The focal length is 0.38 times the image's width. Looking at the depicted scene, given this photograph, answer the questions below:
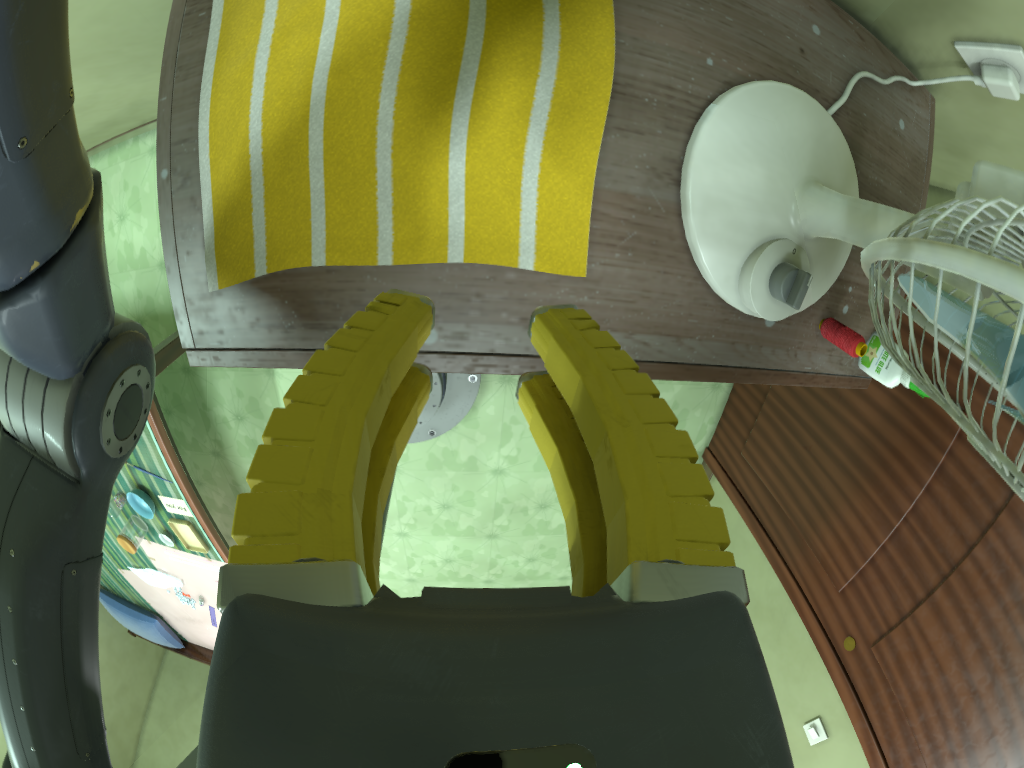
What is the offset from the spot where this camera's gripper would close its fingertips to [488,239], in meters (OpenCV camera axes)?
(-0.004, -0.089, 0.109)

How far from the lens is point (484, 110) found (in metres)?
0.209

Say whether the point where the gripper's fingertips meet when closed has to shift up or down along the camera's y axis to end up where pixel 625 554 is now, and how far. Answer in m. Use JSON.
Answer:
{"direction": "down", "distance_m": 0.043}

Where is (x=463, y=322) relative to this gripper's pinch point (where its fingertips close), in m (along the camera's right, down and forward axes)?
(-0.023, -0.035, 0.139)

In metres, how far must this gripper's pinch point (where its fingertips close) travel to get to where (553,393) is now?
0.032

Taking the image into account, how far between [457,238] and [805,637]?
1412 millimetres

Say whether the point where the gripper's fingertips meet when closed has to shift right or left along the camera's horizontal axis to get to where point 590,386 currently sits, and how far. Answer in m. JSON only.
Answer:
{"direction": "right", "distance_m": 0.034}

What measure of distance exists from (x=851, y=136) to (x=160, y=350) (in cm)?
136.8

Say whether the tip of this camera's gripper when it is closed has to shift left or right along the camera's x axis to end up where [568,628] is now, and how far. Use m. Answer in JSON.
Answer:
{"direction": "right", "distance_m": 0.021}

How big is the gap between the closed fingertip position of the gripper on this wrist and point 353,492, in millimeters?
86

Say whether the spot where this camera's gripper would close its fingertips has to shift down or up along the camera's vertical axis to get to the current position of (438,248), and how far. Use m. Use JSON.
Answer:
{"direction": "up", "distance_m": 0.083}

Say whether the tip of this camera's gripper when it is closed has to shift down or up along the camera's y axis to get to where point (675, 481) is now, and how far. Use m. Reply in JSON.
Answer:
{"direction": "down", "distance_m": 0.032}

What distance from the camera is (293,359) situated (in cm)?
28.6

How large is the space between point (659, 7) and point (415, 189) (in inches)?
9.02

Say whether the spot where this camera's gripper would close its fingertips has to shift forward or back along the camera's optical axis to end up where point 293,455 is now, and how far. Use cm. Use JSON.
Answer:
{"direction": "back", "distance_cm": 7.7}

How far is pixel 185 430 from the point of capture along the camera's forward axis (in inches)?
47.66

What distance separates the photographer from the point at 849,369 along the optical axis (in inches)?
13.78

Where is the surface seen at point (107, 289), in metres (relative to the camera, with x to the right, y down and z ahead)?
(-0.203, -0.047, 0.114)

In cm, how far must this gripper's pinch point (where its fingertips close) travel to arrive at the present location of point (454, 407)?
108.6

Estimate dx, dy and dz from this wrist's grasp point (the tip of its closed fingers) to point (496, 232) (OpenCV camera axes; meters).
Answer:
(0.002, -0.093, 0.107)
